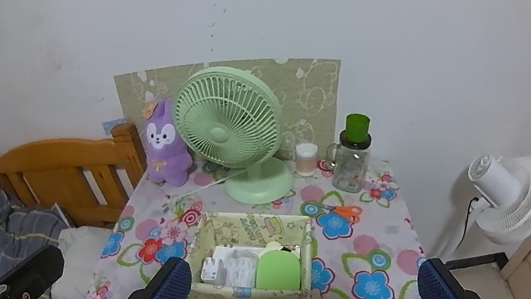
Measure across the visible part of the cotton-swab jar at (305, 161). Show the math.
Actual size ~ 8.8 cm
Edges: (305, 142), (305, 176)
Size in pixels = 176 - 142 = 34 px
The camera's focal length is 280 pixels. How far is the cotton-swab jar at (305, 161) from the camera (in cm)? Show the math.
Depth = focal length * actual size / size in pixels = 280 * 8.8 / 34 = 72.5 cm
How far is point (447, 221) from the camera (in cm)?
100.5
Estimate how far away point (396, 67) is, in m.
0.625
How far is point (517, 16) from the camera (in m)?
0.496
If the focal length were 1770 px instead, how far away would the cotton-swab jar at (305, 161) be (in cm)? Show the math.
Depth = focal length * actual size / size in pixels = 1770 * 8.8 / 34 = 458.1 cm
